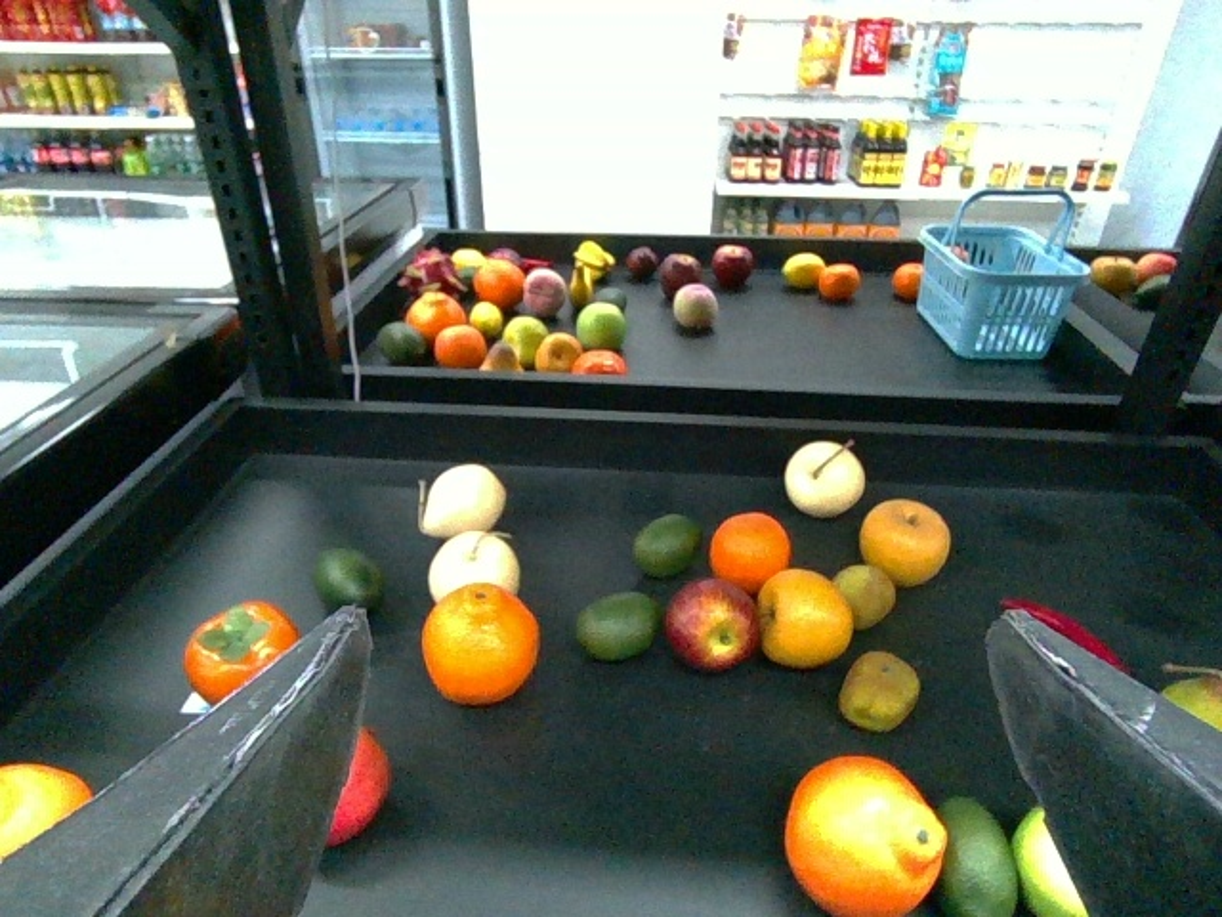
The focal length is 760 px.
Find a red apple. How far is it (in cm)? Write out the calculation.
Position in the image: (711, 625)
Edge pixels: (665, 625), (758, 625)
Size in pixels = 758 - 665 = 93 px
Physical size ≈ 8.3 cm
Depth = focal length · physical size / size in pixels = 760 · 8.3 / 93 = 67.8 cm
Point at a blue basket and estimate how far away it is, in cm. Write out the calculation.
Position in the image: (995, 304)
Edge pixels: (925, 274), (1087, 274)
Size in pixels = 1087 - 925 = 162 px
Physical size ≈ 29.8 cm
Depth = focal length · physical size / size in pixels = 760 · 29.8 / 162 = 139.8 cm
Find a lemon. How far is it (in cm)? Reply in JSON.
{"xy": [804, 268], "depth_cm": 177.7}
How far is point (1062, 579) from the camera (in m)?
0.806
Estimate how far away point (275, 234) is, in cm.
92.0
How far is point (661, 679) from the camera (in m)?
0.677
